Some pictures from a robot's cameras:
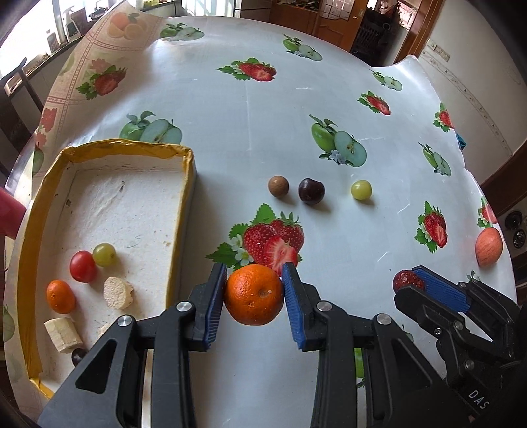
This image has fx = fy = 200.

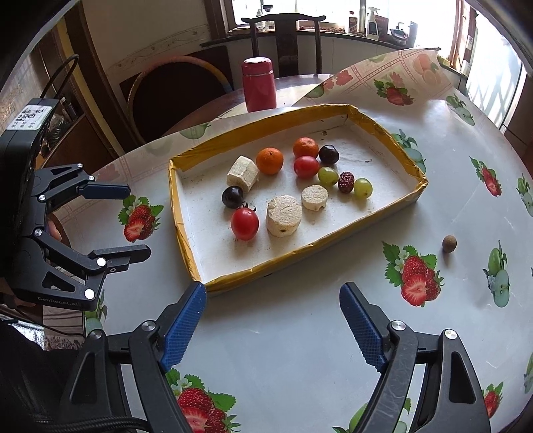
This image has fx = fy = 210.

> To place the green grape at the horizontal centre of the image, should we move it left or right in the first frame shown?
right
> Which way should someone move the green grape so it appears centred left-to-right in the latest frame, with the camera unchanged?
left
